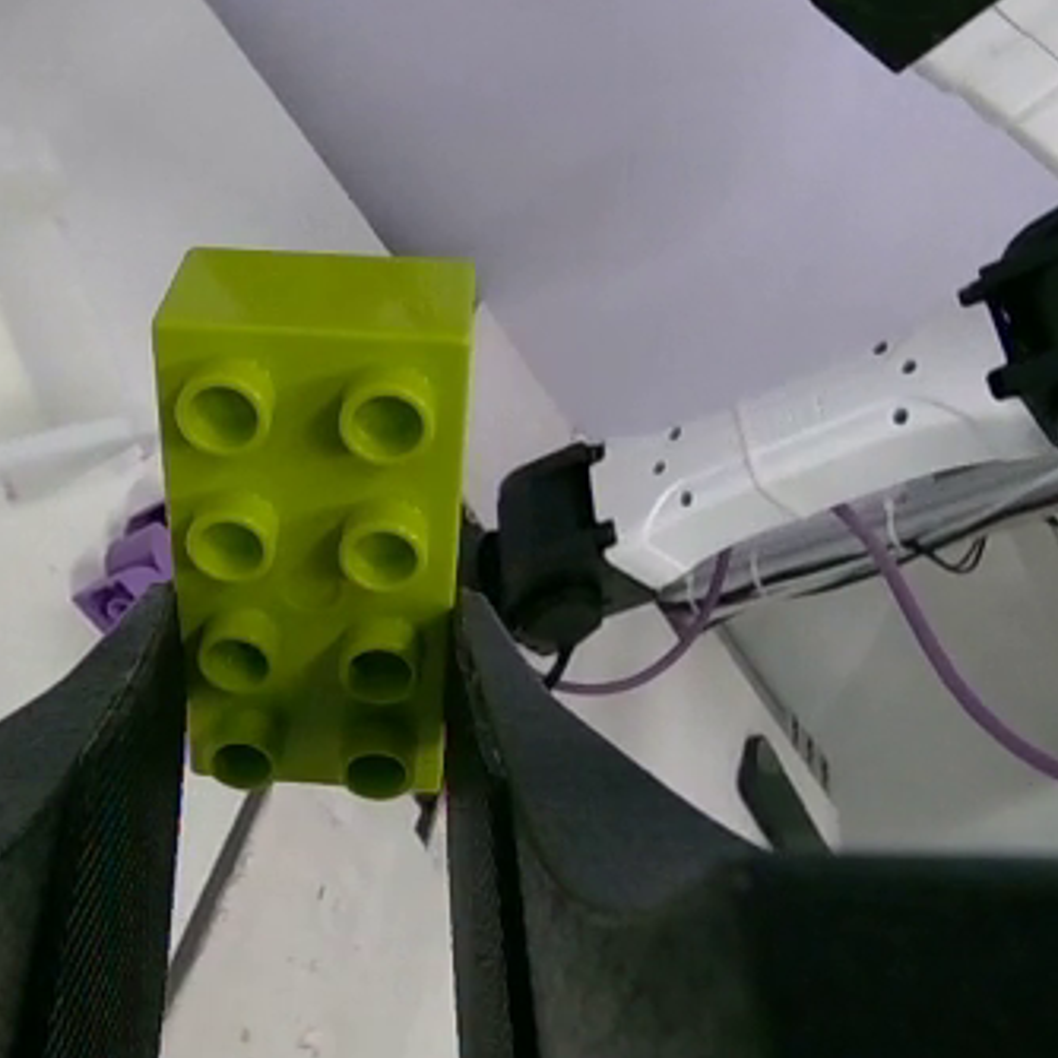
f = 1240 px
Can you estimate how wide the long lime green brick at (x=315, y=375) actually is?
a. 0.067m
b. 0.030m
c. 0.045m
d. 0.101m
b
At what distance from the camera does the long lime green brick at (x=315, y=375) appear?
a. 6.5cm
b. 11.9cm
b
